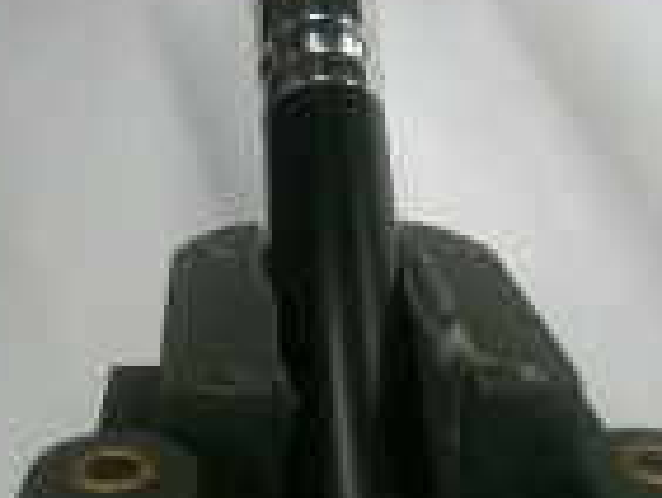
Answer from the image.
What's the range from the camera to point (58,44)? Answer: 236 millimetres
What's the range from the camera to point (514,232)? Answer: 190 millimetres
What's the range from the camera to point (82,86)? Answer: 228 millimetres
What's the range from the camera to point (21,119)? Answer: 227 millimetres
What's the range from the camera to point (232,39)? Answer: 226 millimetres
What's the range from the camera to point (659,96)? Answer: 199 millimetres
